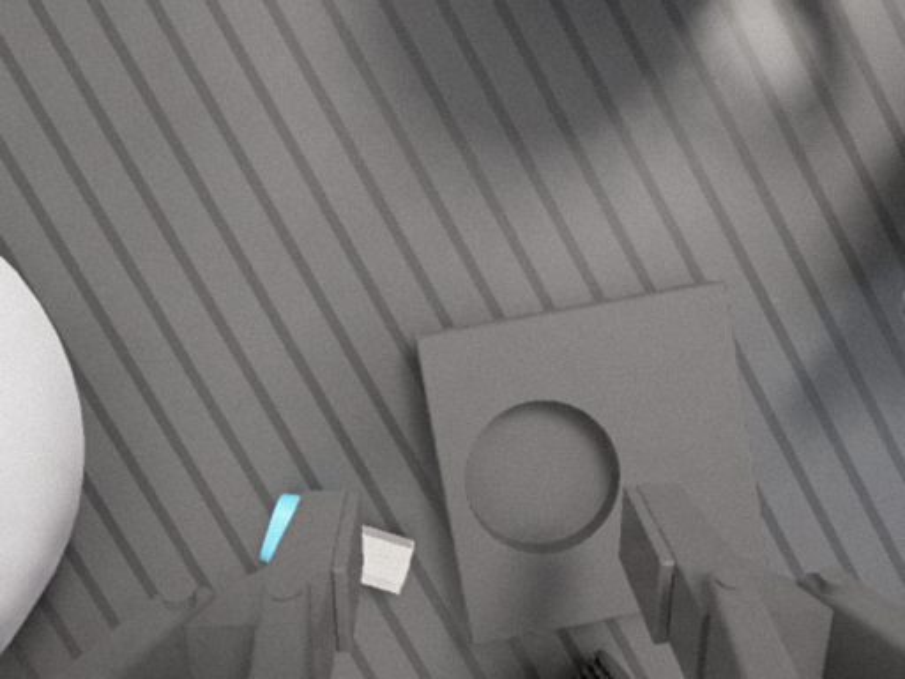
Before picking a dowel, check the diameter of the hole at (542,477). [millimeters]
About 38 mm

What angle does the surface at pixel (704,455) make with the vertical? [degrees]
About 90 degrees

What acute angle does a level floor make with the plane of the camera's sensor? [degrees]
About 5 degrees

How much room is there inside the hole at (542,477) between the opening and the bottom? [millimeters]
About 8 mm

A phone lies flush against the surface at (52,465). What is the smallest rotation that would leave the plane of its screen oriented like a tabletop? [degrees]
About 82 degrees

